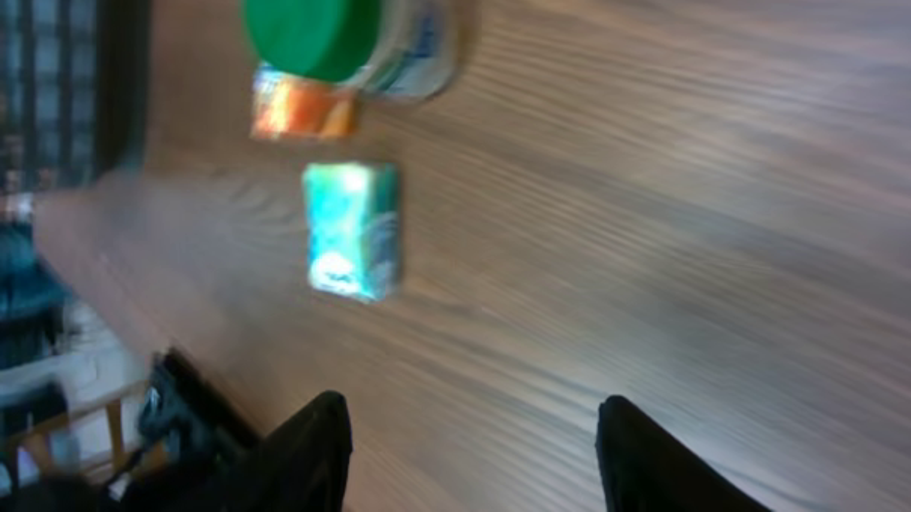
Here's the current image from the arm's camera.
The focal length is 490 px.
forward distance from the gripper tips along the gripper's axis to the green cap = 131mm
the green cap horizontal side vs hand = left
